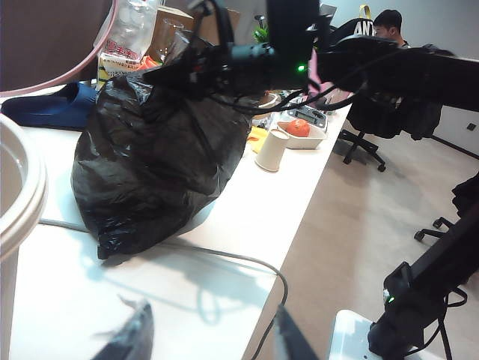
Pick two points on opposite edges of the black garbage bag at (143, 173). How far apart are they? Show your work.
Actual size ≈ 22.9 cm
Edges: (77, 144), (209, 202)
Apparent size = √((209 - 77)² + (202 - 144)²) = 144 px
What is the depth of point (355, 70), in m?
0.368
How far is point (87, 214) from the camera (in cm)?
54.4
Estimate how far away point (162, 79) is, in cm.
41.0
